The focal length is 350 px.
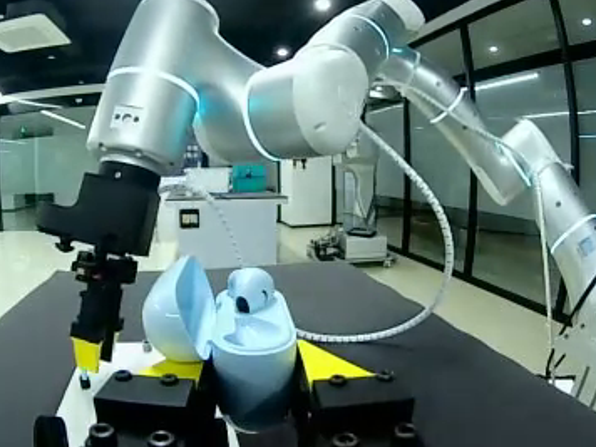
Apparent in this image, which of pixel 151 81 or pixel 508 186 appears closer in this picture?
pixel 151 81

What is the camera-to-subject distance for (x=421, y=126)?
342.9 cm

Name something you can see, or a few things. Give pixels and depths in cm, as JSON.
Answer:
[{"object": "case", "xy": [258, 372], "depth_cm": 9.7}]

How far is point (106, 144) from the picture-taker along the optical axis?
0.880ft

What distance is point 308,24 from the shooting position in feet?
11.461

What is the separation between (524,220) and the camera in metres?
2.409

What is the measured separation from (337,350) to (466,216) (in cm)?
289.0

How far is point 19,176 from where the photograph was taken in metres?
4.204

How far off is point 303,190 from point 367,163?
1.383m

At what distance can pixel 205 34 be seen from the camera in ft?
1.035

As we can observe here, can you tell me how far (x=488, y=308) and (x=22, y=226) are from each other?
234.41 inches

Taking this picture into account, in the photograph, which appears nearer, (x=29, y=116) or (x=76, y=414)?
(x=76, y=414)

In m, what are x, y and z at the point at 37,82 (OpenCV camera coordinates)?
(-3.951, -2.159, 4.005)

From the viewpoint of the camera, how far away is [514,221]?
8.224ft

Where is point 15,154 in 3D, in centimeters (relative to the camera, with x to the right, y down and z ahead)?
(-440.7, -106.0, 416.7)

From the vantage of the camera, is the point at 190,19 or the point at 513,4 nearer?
the point at 190,19

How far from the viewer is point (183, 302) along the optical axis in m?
0.098

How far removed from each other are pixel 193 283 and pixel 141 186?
0.694 ft
